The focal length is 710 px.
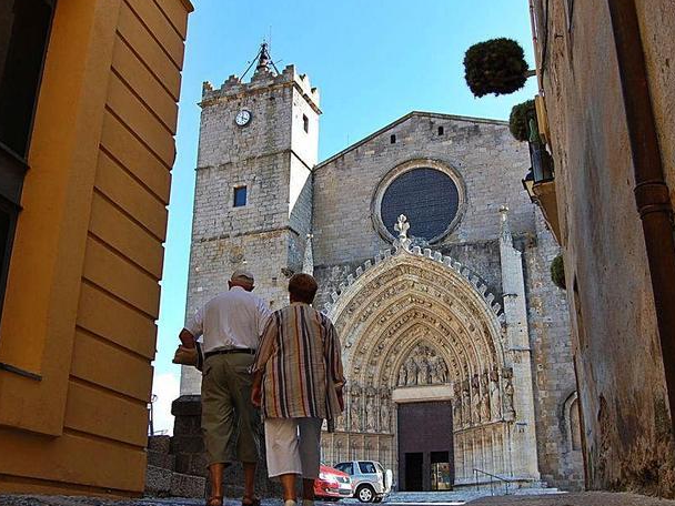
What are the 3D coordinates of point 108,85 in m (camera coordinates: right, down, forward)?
(-1.58, -1.15, 4.90)

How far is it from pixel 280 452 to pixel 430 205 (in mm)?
20267

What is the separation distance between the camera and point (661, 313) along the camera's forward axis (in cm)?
288

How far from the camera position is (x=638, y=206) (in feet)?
10.1

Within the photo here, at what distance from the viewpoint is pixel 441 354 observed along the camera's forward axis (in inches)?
872

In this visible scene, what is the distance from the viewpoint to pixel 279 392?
4.10m

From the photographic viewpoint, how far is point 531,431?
18768 millimetres

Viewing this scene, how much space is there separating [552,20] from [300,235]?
56.3 feet

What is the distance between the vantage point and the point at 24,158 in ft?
14.4

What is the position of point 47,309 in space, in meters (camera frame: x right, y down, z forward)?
(-1.63, 0.32, 4.01)

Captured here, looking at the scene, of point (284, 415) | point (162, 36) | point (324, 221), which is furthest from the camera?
point (324, 221)

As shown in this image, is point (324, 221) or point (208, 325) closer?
point (208, 325)

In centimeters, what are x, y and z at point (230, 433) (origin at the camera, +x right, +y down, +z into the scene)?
(-68, 114, 451)

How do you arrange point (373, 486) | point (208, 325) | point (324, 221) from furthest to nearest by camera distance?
1. point (324, 221)
2. point (373, 486)
3. point (208, 325)

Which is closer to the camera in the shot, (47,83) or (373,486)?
(47,83)

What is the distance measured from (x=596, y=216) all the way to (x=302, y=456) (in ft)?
8.83

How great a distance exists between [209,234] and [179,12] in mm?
19211

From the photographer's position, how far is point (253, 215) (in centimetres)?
2460

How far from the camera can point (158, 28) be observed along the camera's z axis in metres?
5.78

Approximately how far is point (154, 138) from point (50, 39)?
1.11 m

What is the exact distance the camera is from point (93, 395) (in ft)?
14.6

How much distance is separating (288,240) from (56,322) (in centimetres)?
1961

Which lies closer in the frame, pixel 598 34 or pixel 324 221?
pixel 598 34
